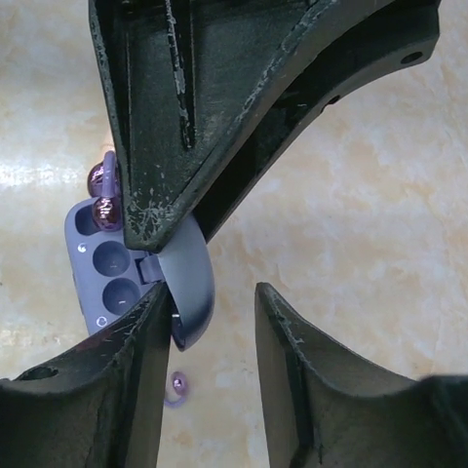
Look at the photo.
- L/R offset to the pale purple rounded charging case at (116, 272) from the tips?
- left: 3.2 cm
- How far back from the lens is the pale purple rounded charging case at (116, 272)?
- around 14.2 cm
